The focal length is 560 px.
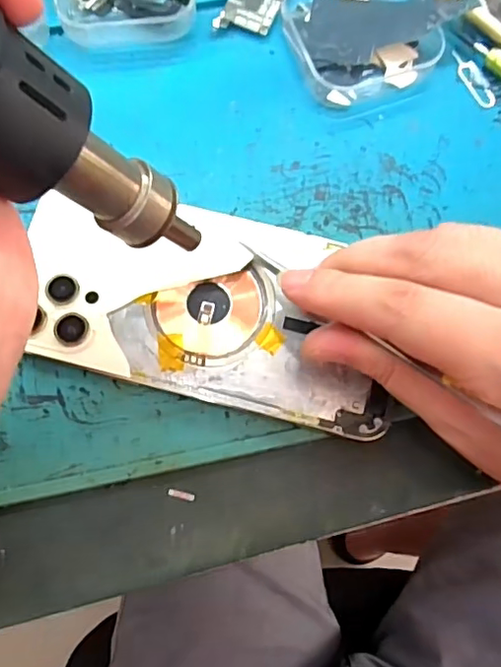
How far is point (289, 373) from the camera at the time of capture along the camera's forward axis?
0.222 m

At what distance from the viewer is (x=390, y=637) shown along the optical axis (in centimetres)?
49.0

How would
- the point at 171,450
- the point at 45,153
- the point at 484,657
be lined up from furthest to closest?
the point at 484,657
the point at 171,450
the point at 45,153

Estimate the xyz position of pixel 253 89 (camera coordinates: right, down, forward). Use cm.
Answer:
(0.1, -11.3, 26.3)

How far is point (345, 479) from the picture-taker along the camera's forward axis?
223mm

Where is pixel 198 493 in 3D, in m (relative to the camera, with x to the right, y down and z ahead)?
(-0.021, 0.063, 0.218)

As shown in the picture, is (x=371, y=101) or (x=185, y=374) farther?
(x=371, y=101)

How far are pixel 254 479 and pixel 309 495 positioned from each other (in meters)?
0.022

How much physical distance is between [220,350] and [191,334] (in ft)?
0.043

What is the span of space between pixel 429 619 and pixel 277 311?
38.3cm

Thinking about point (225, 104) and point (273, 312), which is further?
point (225, 104)

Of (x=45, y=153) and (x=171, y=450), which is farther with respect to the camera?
(x=171, y=450)

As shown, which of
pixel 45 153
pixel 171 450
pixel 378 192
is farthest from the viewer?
pixel 378 192

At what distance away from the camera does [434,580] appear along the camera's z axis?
1.693ft

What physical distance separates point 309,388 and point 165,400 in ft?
0.190

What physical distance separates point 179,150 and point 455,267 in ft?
0.453

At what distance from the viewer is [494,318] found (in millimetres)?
166

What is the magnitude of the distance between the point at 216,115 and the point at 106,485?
0.558ft

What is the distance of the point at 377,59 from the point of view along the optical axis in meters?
0.264

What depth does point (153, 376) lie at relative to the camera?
219 mm

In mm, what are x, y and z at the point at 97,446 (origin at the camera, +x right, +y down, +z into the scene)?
(-61, 45, 219)

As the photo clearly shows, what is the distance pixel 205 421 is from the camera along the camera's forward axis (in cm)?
22.4

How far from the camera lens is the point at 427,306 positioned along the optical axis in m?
0.172
